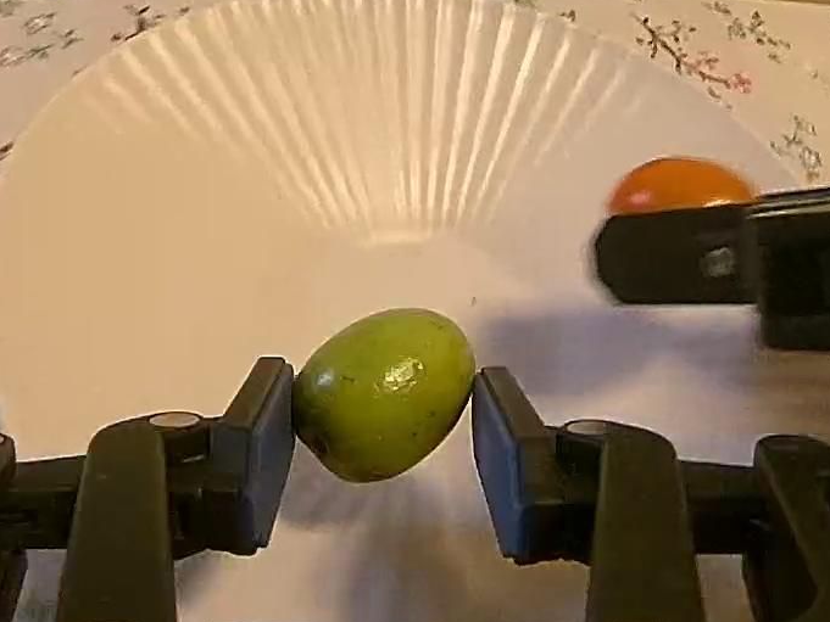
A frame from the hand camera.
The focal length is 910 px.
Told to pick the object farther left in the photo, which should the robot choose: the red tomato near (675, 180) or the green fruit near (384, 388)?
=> the green fruit
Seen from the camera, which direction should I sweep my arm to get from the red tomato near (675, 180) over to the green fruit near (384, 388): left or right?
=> left
